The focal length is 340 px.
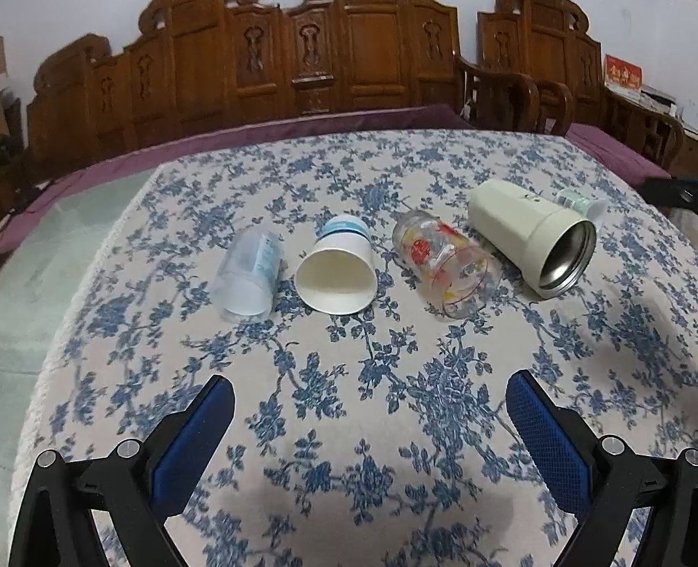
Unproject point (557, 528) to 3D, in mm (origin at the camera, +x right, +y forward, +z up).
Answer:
(137, 150, -168)

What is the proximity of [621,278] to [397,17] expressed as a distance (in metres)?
1.26

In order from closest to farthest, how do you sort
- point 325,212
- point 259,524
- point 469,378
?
point 259,524 → point 469,378 → point 325,212

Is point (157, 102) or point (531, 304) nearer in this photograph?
point (531, 304)

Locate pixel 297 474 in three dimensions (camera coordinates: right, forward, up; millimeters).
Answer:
(-37, 202, -129)

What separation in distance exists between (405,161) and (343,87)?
828 mm

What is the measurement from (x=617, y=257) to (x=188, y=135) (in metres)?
1.45

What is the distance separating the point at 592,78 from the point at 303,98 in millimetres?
1374

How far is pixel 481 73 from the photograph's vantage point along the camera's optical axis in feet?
2.98

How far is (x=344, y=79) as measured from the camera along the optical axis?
1.14m

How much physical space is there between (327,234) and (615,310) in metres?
0.32

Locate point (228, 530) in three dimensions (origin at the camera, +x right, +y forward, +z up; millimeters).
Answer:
(-83, 171, -164)

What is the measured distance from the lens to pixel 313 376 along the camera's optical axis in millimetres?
262

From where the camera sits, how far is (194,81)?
1.08m

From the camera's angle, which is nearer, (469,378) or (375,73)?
(469,378)

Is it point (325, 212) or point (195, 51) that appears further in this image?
point (195, 51)

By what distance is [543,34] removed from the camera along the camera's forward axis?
1009 millimetres

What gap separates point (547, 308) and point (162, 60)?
5.015 feet

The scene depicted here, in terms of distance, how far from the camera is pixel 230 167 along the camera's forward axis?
0.56m

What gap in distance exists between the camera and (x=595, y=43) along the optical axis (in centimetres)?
99.0

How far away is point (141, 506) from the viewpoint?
0.161 feet

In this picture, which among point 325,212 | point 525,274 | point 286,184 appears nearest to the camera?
point 525,274

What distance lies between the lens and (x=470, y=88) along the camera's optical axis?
1.05 metres
